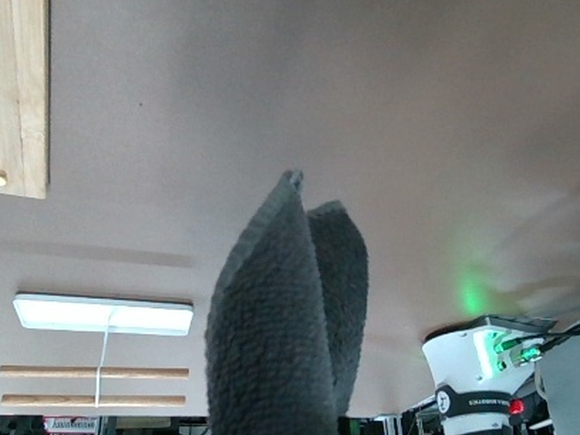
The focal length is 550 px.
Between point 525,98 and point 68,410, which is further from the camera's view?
point 68,410

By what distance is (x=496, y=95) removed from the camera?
47.0 centimetres

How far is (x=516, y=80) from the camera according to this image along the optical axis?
1.491ft

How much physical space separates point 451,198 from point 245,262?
51.6 centimetres

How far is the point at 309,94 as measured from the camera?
465mm

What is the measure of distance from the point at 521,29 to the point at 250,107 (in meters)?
0.22

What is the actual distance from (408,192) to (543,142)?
0.14m

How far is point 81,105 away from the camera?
471 millimetres

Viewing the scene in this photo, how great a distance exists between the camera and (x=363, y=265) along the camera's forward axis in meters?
0.20

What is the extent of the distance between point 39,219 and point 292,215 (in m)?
0.55

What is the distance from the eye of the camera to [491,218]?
0.64 meters

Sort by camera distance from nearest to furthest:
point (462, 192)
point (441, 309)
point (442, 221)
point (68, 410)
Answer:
point (462, 192) → point (442, 221) → point (441, 309) → point (68, 410)

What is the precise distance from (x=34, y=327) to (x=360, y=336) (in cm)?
81.8

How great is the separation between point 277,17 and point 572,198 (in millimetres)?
412

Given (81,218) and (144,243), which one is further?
(144,243)

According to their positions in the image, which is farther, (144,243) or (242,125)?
(144,243)

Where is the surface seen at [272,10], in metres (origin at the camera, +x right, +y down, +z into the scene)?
(-0.012, -0.146, 0.397)

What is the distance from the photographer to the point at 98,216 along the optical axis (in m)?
0.61

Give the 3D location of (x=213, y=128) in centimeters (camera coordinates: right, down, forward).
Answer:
(-6.7, -7.8, 49.9)

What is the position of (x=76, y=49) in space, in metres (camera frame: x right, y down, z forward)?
(-0.157, -0.124, 0.424)

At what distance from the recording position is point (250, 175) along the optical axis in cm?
55.8

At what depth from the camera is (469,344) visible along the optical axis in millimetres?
930

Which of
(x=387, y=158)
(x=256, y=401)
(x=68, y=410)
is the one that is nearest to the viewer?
(x=256, y=401)
